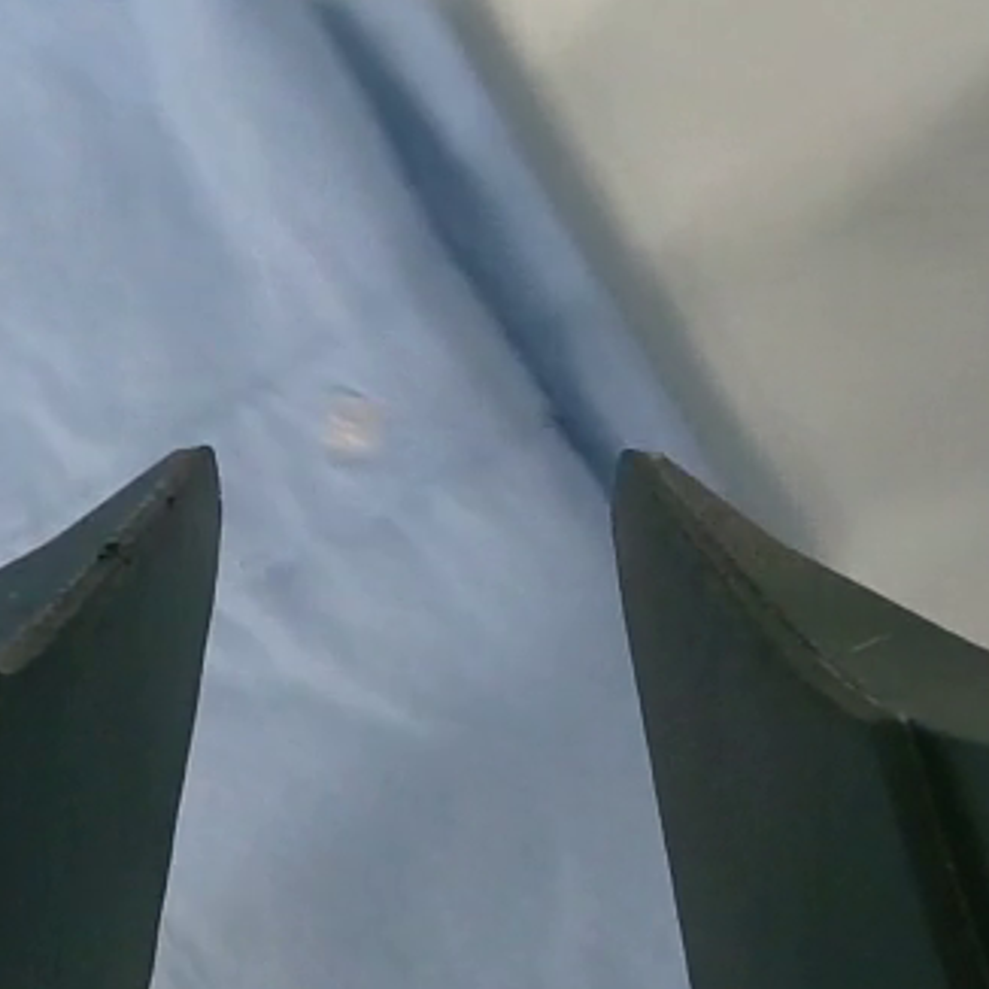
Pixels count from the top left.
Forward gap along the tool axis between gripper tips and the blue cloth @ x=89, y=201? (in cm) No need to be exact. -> 10 centimetres from the fingertips.
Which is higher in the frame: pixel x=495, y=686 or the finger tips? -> In the frame, the finger tips appear higher than pixel x=495, y=686.
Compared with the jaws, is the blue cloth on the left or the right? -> Pretty sure it's left.
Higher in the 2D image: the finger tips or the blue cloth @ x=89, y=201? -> The blue cloth @ x=89, y=201 is higher in the 2D image.
